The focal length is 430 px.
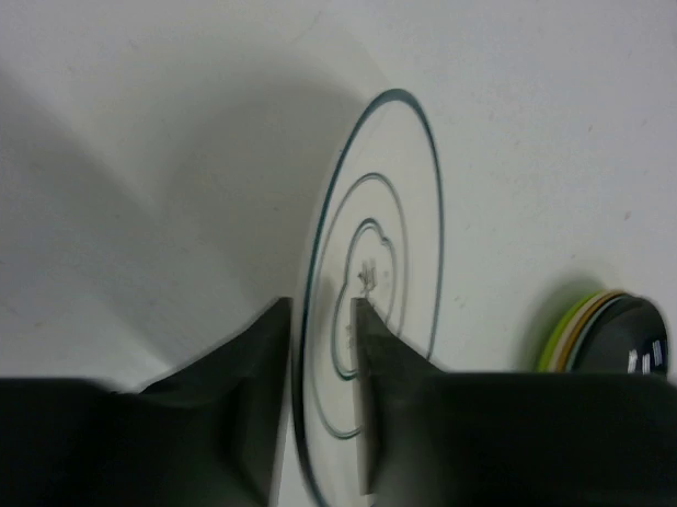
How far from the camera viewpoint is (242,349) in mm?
96

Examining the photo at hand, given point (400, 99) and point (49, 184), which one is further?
point (400, 99)

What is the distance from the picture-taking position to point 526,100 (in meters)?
0.30

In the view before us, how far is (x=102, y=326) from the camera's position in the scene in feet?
0.59

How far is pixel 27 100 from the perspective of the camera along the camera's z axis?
6.27 inches

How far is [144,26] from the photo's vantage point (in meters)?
0.18

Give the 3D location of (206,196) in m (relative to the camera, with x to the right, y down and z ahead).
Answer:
(-0.060, -0.026, 0.195)

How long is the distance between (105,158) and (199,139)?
0.04 metres

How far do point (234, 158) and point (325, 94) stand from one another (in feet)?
0.20

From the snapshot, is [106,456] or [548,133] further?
[548,133]

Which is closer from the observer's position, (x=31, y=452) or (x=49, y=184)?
(x=31, y=452)

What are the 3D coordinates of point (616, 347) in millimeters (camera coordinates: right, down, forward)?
(205, 70, 313)

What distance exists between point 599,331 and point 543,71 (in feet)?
0.63

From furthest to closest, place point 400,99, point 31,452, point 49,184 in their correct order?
1. point 400,99
2. point 49,184
3. point 31,452

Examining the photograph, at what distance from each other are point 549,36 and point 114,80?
0.29 meters

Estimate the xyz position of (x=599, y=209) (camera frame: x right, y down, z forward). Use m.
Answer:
(0.219, -0.037, 0.357)

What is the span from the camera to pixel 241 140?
0.659ft

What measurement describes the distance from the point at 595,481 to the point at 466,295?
0.27m

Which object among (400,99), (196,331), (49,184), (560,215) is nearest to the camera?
(49,184)

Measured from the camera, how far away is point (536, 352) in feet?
1.09

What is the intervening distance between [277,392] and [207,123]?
13.1 centimetres

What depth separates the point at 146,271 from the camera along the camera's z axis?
0.18 m

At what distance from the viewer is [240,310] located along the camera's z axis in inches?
8.21
